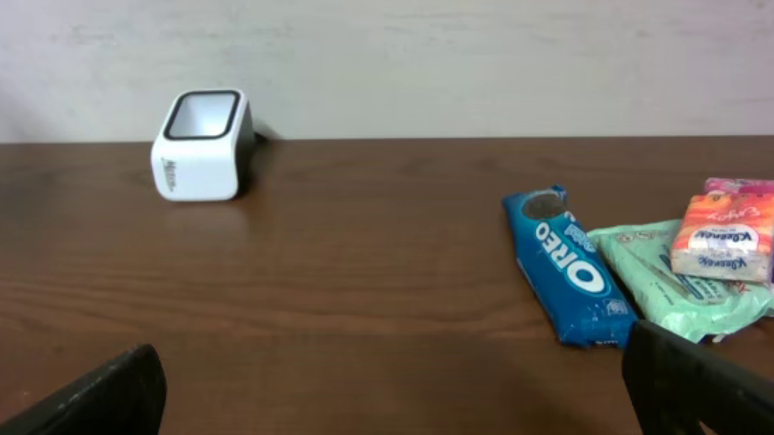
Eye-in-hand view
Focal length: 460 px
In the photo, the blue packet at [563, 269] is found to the right of the gripper.
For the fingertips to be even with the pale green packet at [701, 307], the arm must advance 16.7 centimeters.
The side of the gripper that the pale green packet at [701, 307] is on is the right.
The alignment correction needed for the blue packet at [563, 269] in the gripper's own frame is 13.2 centimeters right and 10.8 centimeters down.
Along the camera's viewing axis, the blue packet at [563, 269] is 33.2 centimeters out.
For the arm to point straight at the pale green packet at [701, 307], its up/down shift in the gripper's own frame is 10.9 centimeters down.
